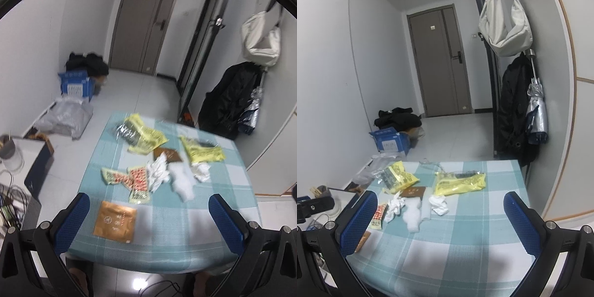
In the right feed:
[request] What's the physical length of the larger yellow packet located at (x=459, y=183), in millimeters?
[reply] I'd guess 129 mm.
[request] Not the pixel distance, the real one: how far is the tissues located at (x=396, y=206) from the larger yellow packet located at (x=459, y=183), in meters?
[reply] My estimate is 0.160 m.
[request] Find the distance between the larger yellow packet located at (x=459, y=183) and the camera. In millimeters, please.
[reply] Close to 357 mm.
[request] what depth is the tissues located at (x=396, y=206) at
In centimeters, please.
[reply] 31.1 cm from the camera.
